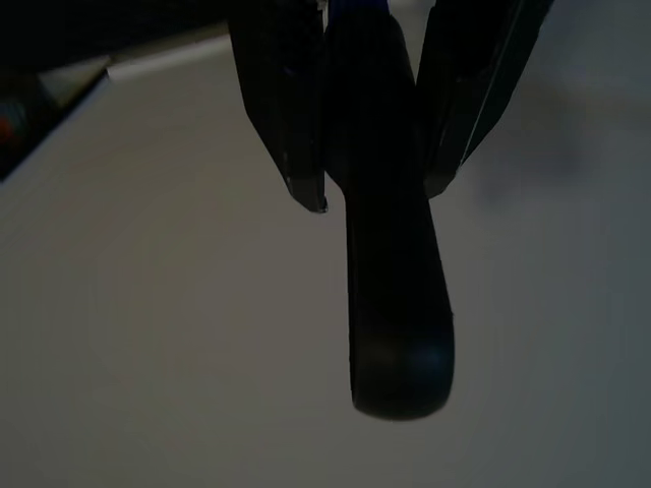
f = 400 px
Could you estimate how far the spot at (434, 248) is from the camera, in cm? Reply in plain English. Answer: Roughly 6.0 cm from the viewpoint.
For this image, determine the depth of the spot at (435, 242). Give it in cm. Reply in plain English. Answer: Around 6.2 cm.
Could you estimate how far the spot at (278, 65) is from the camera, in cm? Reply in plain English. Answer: Estimated at 6.0 cm.
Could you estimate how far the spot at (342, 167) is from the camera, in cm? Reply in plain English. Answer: Roughly 6.8 cm from the viewpoint.
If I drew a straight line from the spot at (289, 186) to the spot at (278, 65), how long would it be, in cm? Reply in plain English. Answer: My estimate is 2.5 cm.
